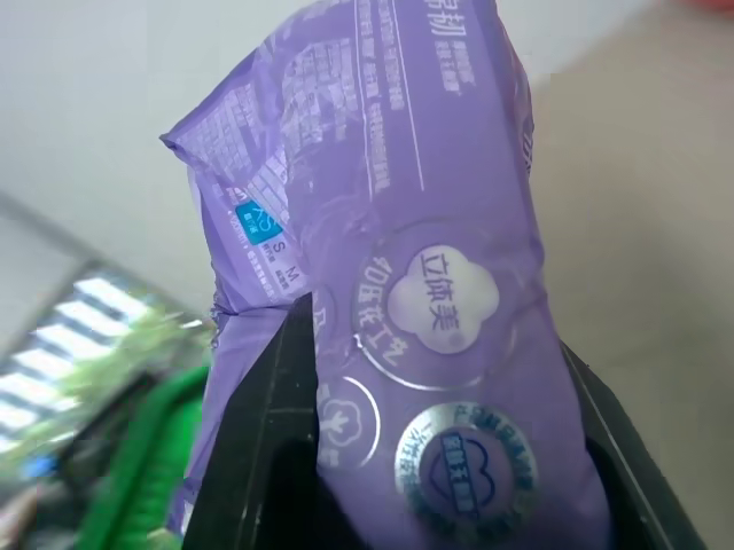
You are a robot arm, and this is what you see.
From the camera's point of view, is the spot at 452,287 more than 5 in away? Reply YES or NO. NO
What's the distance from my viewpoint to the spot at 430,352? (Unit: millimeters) 60
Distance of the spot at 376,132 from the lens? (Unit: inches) 2.9
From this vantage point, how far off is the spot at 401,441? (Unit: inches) 2.3
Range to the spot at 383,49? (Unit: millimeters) 78
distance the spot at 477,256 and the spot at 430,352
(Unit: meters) 0.015
